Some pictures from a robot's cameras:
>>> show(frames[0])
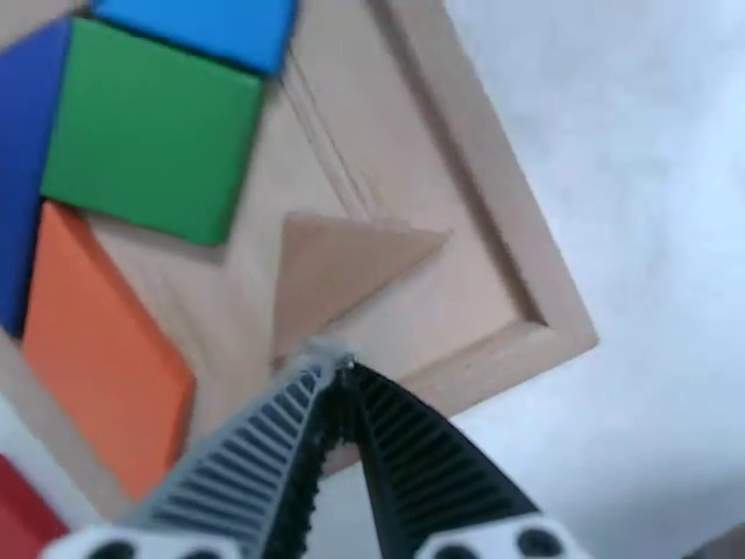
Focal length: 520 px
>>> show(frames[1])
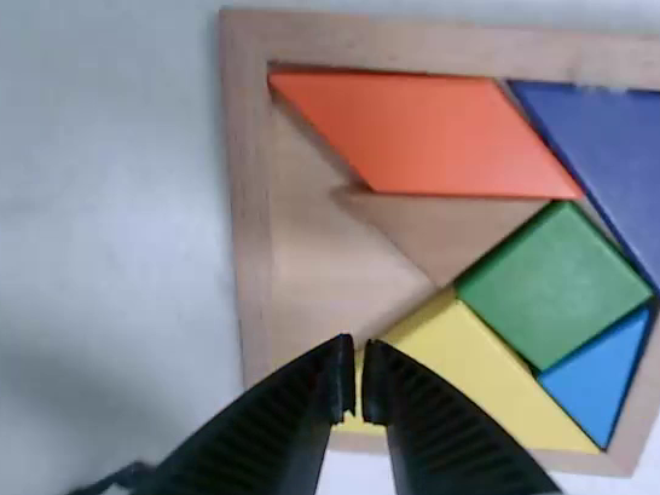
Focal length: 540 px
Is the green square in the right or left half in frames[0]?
Left.

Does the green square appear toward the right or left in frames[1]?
Right.

